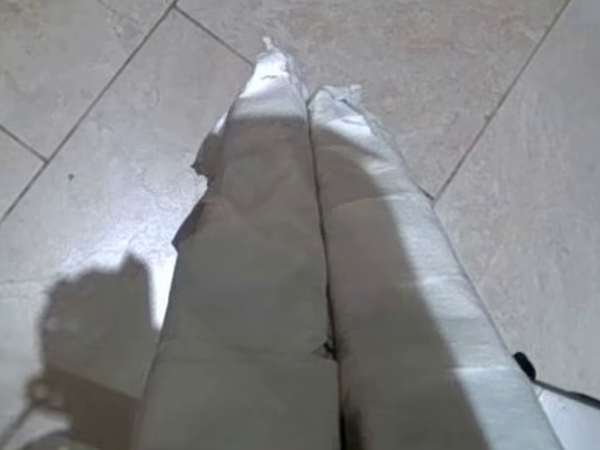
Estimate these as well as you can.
* **camera depth of the spot at pixel (549, 38):** 101.4 cm
* **line length the spot at pixel (153, 169) to the spot at pixel (97, 245):** 9.8 cm
* **viewer distance to the spot at pixel (478, 172):** 97.9 cm
* **the spot at pixel (97, 245) distance from lens:** 89.5 cm
* **measured depth of the spot at pixel (110, 32):** 92.1 cm
* **estimated 3D distance, the spot at pixel (549, 38) to the spot at pixel (478, 172):** 18.3 cm
* **depth to the spot at pixel (404, 16):** 98.6 cm
* **camera depth of the spot at pixel (34, 406):** 86.8 cm
